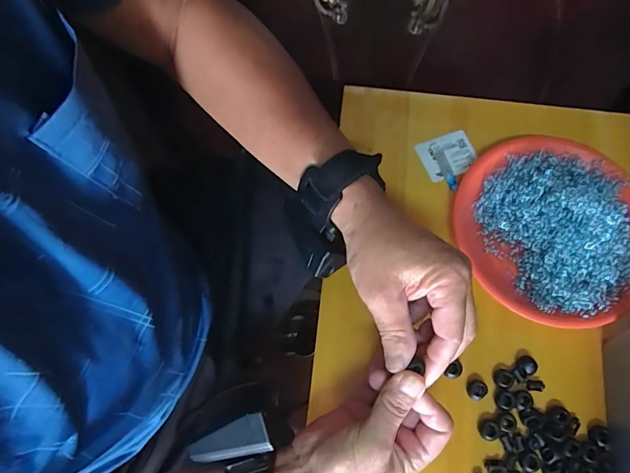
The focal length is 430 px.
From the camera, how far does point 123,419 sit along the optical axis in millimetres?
345

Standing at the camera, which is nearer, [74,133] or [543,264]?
[74,133]

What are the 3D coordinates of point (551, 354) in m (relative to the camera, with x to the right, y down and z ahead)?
(0.222, 0.111, 0.372)

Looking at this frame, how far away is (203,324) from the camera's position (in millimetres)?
432

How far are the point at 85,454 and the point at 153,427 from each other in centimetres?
6.7

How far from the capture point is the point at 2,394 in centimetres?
23.2

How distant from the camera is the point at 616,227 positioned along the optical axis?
36.7cm

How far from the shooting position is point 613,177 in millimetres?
409

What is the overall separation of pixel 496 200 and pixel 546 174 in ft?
0.172

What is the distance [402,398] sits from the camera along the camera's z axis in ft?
0.928

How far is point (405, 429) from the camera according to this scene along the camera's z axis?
12.25 inches

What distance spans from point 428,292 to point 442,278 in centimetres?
1.5

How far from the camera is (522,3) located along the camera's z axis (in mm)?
517

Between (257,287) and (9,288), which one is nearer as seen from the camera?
(9,288)

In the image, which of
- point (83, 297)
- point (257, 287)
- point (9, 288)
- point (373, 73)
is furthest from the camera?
point (373, 73)

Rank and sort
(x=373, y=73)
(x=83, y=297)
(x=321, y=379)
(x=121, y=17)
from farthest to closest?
(x=373, y=73)
(x=321, y=379)
(x=121, y=17)
(x=83, y=297)

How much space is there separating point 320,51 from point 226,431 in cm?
48.3

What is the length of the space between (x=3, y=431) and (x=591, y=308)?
1.442 ft

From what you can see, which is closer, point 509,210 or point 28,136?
point 28,136

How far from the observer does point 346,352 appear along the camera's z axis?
387mm

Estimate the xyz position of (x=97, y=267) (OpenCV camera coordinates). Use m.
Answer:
(-0.137, 0.022, 0.283)

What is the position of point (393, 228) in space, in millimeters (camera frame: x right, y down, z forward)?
(56, -4, 293)

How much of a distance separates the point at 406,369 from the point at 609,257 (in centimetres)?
23.0
